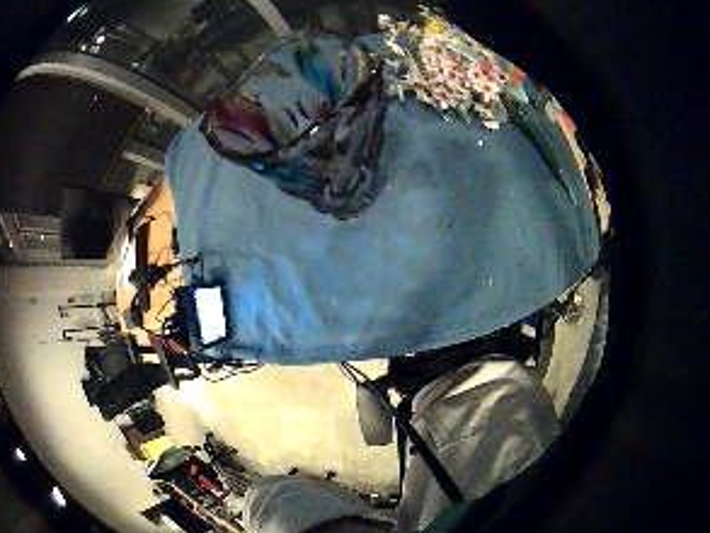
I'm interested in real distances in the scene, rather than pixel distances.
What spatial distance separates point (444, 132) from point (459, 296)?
267 millimetres

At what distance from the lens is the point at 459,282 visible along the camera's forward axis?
0.876ft

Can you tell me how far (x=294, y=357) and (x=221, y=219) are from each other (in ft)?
1.102

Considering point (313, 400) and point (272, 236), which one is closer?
point (272, 236)

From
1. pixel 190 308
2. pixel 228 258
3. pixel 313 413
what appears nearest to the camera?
pixel 190 308

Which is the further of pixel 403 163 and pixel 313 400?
pixel 313 400

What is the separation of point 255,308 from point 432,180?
0.384 metres

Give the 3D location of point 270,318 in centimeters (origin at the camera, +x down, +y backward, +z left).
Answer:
(9.9, -31.9, 15.4)

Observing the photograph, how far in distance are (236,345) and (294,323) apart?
164mm

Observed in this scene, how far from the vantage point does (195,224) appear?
36.0 centimetres

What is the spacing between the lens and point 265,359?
1.033 ft

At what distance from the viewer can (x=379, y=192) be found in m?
0.294

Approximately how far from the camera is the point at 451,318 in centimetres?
26.9

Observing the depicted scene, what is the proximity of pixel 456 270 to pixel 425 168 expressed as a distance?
16.1 cm

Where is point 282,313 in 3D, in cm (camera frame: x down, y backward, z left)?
(8.6, -31.5, 12.7)

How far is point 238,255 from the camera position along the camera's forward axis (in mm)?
336

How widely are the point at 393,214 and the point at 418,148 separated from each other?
12.3 cm

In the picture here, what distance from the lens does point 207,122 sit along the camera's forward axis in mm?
78

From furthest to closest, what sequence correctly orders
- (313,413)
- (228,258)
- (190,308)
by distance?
(313,413)
(228,258)
(190,308)

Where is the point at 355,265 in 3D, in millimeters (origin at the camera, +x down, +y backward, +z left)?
(-2, -296, -1)

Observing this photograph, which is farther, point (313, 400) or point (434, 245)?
point (313, 400)

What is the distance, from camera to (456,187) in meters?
0.269

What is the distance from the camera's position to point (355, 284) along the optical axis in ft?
0.966
